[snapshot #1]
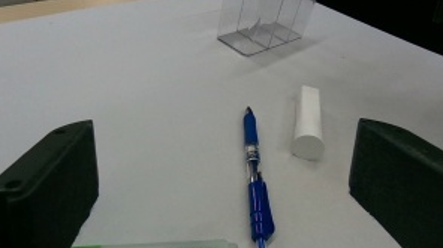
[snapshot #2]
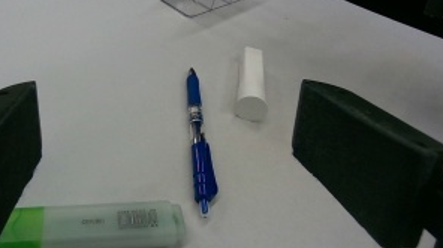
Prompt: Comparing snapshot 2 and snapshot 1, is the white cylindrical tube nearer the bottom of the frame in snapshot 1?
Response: yes

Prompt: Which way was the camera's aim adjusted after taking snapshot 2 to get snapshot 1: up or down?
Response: up

